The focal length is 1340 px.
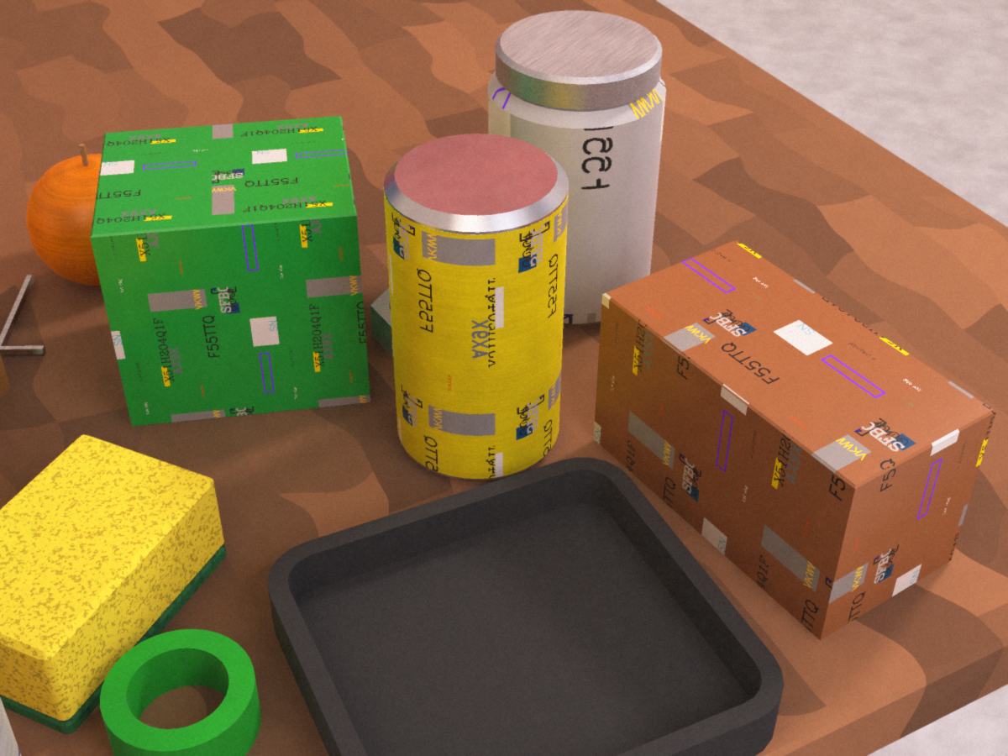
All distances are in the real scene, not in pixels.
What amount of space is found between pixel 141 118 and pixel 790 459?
475mm

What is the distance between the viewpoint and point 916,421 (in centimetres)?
44.4

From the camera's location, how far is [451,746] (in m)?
0.426

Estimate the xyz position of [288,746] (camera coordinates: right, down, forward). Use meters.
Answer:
(-0.069, 0.118, 0.430)

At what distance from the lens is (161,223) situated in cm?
50.1

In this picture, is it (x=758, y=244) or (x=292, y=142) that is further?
(x=758, y=244)

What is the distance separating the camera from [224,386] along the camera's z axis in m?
0.547

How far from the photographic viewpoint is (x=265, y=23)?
0.868 m

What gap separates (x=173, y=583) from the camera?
46.4 centimetres

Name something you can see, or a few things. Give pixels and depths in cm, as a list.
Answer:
- box [231, 269]: 51.3 cm
- tray [522, 629]: 46.4 cm

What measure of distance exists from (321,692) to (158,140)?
0.251 metres

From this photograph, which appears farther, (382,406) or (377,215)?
(377,215)

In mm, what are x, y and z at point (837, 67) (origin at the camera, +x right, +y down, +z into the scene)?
(700, -651, 2803)

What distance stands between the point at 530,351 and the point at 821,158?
0.312m

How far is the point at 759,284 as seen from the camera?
50.7cm

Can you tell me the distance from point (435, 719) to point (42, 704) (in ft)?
0.411

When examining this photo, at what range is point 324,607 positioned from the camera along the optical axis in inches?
18.57

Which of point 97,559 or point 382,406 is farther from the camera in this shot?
point 382,406
